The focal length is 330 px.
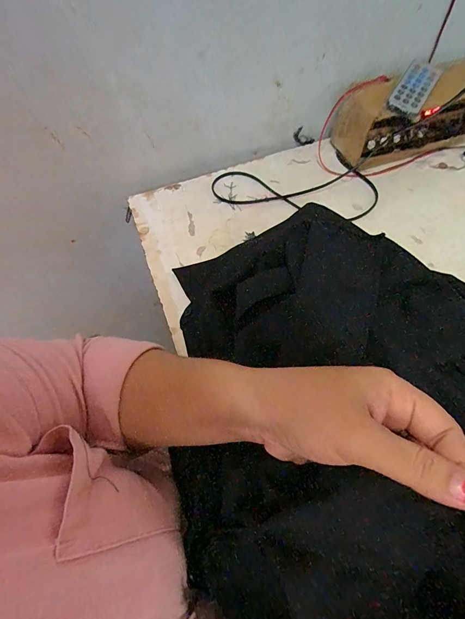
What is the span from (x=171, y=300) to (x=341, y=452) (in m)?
0.254

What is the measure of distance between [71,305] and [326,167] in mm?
472

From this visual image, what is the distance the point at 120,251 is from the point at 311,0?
400 mm

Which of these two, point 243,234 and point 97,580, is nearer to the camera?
point 97,580

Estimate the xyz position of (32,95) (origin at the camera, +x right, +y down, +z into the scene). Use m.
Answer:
(-0.189, -0.203, 0.314)

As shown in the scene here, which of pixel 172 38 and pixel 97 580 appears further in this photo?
pixel 172 38

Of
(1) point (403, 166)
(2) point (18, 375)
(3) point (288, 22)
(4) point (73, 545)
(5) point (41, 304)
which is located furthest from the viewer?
(5) point (41, 304)

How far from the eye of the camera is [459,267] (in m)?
0.373

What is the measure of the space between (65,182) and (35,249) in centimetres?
12.3

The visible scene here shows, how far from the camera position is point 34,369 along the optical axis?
23.5cm

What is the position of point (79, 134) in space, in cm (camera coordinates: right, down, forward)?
(-17.2, -19.8, 37.5)

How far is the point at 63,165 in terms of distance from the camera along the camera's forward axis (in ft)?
1.305

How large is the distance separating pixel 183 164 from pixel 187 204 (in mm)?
63

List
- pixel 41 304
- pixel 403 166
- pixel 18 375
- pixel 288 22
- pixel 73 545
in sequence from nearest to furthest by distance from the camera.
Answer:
pixel 73 545 → pixel 18 375 → pixel 288 22 → pixel 403 166 → pixel 41 304

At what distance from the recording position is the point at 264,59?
38.5 centimetres

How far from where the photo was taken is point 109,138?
15.60 inches

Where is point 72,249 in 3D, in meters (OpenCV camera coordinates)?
(-0.241, -0.090, 0.500)

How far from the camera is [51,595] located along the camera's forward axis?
157 millimetres

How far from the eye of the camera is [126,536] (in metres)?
0.196

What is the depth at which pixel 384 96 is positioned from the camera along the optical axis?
15.93 inches

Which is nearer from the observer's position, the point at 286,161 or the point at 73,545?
the point at 73,545

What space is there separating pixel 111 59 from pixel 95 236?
232 mm

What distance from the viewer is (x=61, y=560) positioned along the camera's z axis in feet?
0.540
